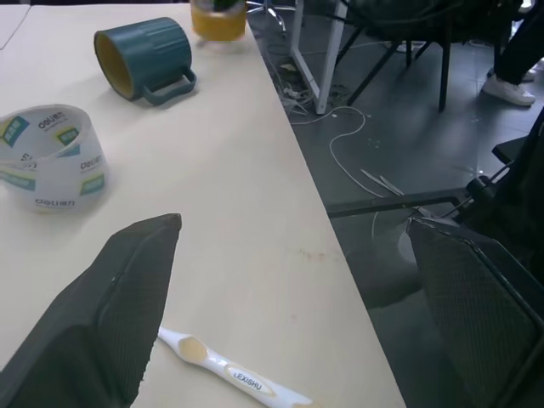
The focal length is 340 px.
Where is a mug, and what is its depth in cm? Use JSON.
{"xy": [144, 57], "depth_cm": 40.0}
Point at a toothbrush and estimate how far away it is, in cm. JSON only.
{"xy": [193, 352], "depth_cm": 23.7}
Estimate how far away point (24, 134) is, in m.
0.302
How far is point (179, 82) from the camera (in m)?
0.464
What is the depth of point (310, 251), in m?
0.305
